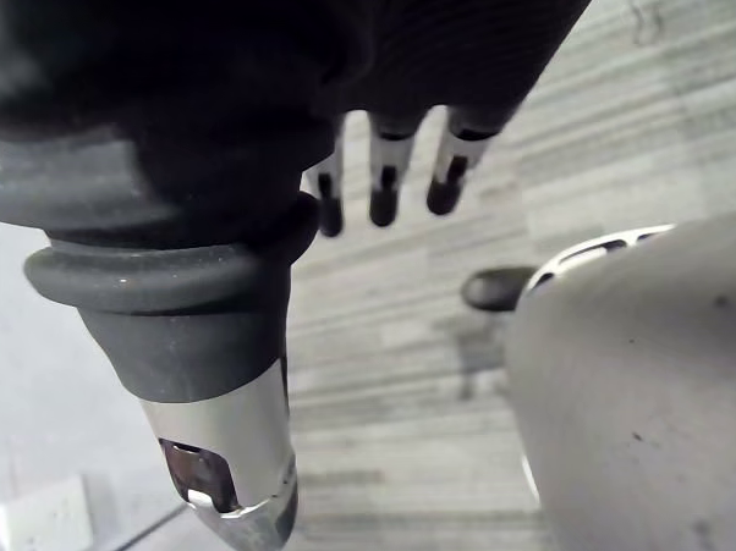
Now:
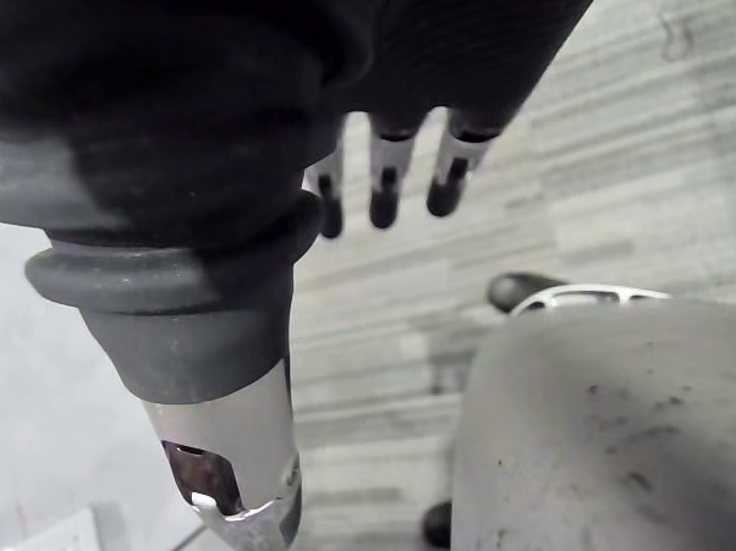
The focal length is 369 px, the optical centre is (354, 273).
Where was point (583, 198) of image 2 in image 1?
[555, 185]
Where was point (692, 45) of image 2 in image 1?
[662, 30]
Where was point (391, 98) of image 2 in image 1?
on the gripper
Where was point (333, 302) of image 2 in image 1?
[318, 291]
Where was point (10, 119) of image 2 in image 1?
on the gripper
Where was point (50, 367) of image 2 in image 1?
[44, 345]
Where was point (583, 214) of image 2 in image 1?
[555, 201]
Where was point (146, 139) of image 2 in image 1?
on the gripper
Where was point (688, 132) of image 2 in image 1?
[659, 117]
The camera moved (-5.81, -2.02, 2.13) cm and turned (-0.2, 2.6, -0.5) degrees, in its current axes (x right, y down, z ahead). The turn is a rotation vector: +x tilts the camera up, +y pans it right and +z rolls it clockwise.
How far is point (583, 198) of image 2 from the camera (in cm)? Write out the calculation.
Match in image 1: (555, 185)
Lens distortion: small
Without the rotation = (555, 185) rotated by (0.2, -2.6, 0.5) degrees = (535, 187)
Disparity in x = 535 - 583 = -48 px
Pixels from centre = 535 - 354 = 181 px
Depth = (focal length * move right - pixels from centre * move ahead) / disparity = (369 * (-5.81) - 181 * 2.13) / (-48) = (-2143.89 - 385.53) / (-48) = -2529.42 / (-48) = 52.7 cm
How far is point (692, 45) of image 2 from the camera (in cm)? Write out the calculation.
Match in image 1: (662, 30)
Lens distortion: too large to triangulate
Depth ≈ 48.5 cm
